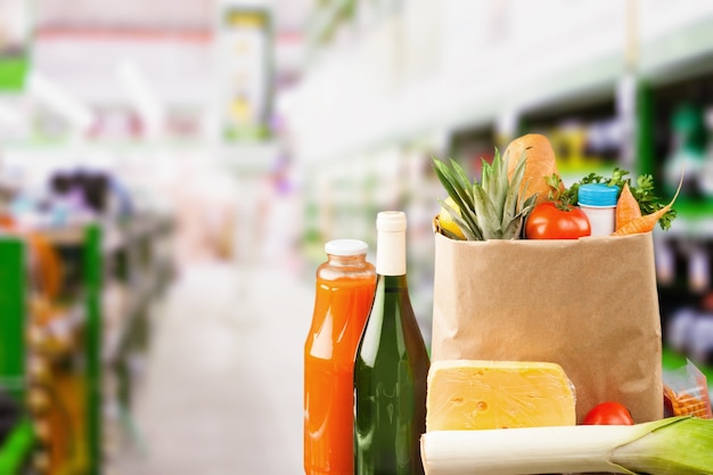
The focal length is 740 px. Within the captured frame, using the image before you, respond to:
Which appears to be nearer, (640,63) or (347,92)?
(640,63)

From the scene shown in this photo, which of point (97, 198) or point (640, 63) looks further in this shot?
point (97, 198)

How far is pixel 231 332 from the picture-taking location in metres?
7.33

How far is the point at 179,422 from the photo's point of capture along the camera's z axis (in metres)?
4.61

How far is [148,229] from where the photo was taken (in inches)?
236

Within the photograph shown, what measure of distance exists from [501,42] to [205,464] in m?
2.59

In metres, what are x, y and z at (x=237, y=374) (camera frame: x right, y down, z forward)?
(-0.92, 1.06, 5.69)

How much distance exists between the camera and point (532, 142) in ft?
3.12

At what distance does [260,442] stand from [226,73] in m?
4.54

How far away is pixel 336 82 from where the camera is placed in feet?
25.3

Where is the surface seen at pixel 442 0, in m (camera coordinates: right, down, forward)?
(0.45, -1.24, 3.87)

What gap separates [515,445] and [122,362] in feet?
12.4

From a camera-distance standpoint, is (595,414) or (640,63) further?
(640,63)

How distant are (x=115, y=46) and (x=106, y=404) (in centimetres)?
1144

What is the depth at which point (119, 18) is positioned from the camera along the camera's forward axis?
1307 centimetres

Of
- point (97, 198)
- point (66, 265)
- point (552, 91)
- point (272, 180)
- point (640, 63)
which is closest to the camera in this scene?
point (640, 63)

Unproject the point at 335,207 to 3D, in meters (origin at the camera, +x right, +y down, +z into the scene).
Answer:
(-0.24, -0.34, 8.36)

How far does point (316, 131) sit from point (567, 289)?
8.85 metres

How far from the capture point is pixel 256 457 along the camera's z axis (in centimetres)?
397

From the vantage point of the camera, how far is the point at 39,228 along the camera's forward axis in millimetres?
3129

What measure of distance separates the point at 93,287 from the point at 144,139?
40.1 feet

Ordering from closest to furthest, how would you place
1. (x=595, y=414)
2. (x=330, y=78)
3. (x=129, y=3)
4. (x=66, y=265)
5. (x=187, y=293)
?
(x=595, y=414) < (x=66, y=265) < (x=330, y=78) < (x=187, y=293) < (x=129, y=3)

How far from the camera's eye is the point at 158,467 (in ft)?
12.6
